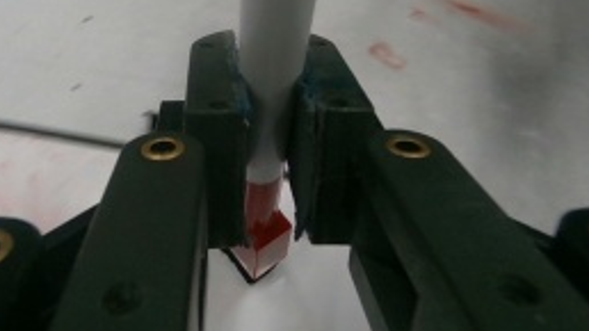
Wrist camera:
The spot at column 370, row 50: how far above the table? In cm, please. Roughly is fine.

0 centimeters

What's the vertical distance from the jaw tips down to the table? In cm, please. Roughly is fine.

5 centimeters

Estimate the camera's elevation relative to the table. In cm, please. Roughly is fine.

13 centimeters

